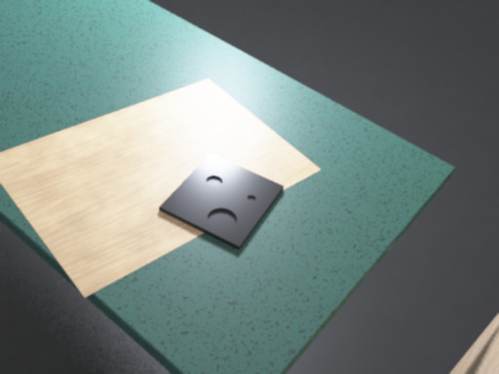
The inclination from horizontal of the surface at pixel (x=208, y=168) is 0 deg.
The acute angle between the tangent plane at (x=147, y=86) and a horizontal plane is 0 deg.
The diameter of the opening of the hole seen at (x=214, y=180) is 3 cm.
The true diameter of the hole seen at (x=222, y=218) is 5 cm.
